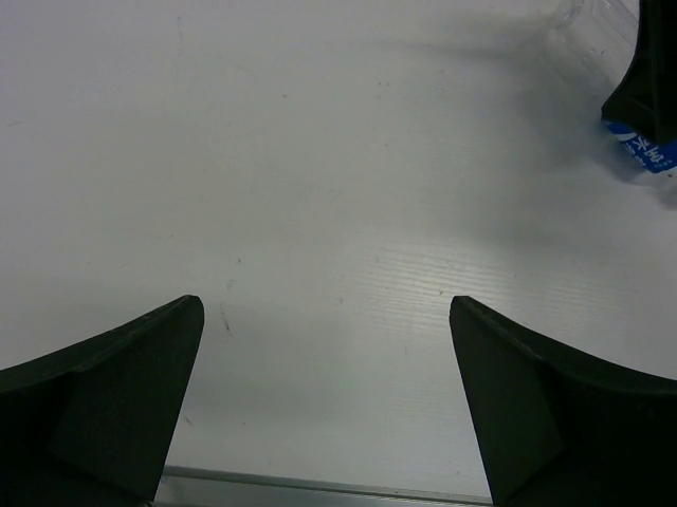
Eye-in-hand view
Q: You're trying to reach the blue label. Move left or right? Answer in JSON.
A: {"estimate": "right"}
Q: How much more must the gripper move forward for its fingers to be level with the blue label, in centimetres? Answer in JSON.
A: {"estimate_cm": 20.0}
